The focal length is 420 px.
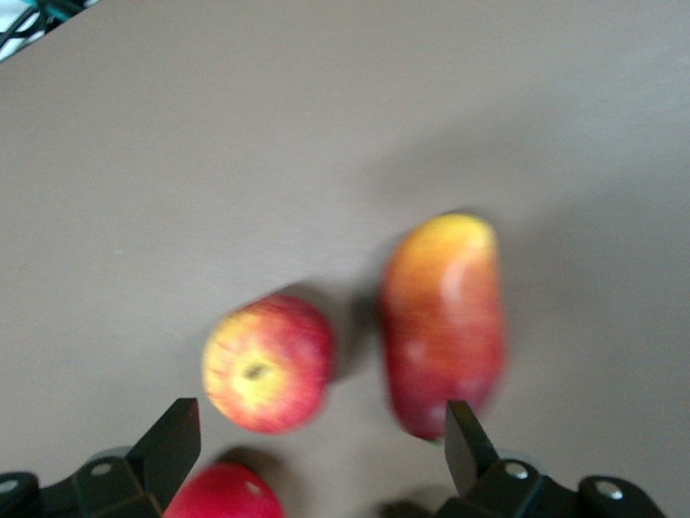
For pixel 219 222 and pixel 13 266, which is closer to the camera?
pixel 219 222

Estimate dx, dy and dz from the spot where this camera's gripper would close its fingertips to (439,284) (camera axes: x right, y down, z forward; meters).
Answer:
(0.055, -0.052, 0.041)

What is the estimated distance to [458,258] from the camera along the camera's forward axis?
20.8 centimetres

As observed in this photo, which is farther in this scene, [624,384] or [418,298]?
[624,384]

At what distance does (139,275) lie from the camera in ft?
0.921

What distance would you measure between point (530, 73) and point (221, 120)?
0.187 meters

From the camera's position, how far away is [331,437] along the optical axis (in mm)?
274

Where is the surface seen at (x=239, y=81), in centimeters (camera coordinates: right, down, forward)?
(-6.8, -11.4, 26.0)

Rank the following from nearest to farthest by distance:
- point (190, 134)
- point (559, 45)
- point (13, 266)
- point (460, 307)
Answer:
point (460, 307), point (559, 45), point (190, 134), point (13, 266)

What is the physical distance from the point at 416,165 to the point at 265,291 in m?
0.123

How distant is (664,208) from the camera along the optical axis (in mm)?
235

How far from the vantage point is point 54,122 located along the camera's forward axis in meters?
0.279

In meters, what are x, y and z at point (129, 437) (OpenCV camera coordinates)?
(-0.155, 0.123, 0.293)

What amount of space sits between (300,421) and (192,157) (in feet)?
0.578

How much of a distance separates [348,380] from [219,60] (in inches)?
8.58

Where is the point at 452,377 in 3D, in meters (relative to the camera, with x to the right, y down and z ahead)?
(0.050, 0.055, 0.203)

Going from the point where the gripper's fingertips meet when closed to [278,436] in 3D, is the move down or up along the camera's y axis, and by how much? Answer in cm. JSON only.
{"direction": "down", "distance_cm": 5.4}

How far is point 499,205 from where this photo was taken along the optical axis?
0.246 metres

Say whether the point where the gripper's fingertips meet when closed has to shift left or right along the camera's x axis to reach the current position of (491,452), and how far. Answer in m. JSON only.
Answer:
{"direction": "right", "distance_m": 0.050}

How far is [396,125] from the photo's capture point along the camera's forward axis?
0.250 metres

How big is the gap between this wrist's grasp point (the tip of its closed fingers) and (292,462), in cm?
13.8

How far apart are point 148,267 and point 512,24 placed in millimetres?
270

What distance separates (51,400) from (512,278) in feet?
1.079

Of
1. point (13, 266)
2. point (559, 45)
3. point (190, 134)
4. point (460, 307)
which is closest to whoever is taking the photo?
point (460, 307)

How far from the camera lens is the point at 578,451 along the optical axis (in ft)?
0.829

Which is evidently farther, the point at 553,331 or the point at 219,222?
the point at 219,222

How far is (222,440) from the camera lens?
284mm
